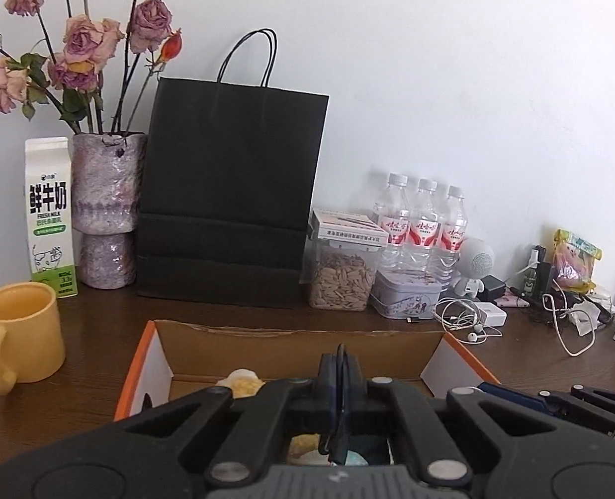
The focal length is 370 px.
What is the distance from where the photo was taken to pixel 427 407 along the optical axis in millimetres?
80

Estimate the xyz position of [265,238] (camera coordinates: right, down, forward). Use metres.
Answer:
(-0.062, -0.016, 0.545)

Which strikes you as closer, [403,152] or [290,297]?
[290,297]

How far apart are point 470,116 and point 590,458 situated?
0.727 m

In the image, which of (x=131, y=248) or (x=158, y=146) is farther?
(x=131, y=248)

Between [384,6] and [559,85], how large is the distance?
1.482 feet

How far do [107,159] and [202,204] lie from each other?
0.160m

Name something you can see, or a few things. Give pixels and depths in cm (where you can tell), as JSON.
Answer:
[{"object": "milk carton", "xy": [50, 216], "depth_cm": 43.2}, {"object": "black paper bag", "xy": [228, 194], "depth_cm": 52.3}, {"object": "yellow mug", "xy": [22, 335]}, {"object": "open cardboard box", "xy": [293, 353], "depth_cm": 37.7}]

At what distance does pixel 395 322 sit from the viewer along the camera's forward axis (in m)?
0.581

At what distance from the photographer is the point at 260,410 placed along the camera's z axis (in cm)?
8.1

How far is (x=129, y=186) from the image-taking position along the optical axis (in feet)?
1.649

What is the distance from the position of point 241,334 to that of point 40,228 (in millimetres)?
341

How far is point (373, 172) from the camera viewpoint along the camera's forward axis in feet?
2.163

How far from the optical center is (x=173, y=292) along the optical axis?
1.787ft

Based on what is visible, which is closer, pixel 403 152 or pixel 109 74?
pixel 109 74

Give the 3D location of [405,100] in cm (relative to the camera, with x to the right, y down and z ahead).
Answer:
(17.4, -27.7, 62.6)

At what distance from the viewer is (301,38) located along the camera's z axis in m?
0.567

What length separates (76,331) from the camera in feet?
1.336
